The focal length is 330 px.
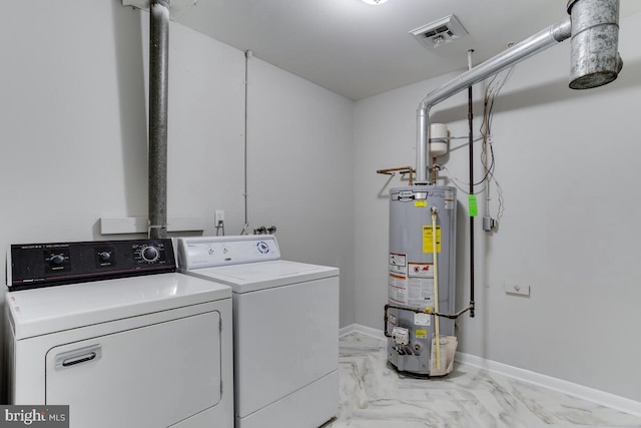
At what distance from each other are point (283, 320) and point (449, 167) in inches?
79.0

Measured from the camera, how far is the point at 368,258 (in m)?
3.34

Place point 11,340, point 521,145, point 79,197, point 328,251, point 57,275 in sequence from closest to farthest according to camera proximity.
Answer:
point 11,340, point 57,275, point 79,197, point 521,145, point 328,251

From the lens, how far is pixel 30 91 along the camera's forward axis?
156 centimetres

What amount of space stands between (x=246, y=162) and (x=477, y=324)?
222 centimetres

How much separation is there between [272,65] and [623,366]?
3.17m

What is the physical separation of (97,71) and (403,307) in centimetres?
241

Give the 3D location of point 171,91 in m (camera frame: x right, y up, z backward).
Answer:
(-0.94, 0.77, -2.07)

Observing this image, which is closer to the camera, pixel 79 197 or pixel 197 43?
pixel 79 197

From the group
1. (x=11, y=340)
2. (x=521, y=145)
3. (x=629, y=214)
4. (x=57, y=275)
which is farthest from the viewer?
(x=521, y=145)

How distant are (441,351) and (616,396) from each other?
1040 mm

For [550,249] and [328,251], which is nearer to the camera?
[550,249]

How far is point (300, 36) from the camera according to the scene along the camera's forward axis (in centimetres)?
224

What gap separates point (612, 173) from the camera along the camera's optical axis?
208 cm

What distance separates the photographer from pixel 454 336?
2.42m

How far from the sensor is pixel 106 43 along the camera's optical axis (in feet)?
5.89

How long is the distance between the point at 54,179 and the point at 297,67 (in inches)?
73.9

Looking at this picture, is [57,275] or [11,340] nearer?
[11,340]

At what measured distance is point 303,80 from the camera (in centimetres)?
293

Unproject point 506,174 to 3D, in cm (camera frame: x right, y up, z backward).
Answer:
(142, 30, -251)

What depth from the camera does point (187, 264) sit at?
1.77 metres

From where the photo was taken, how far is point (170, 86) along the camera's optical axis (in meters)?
2.07

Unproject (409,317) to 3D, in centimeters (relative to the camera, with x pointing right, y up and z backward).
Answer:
(65, -76, -242)
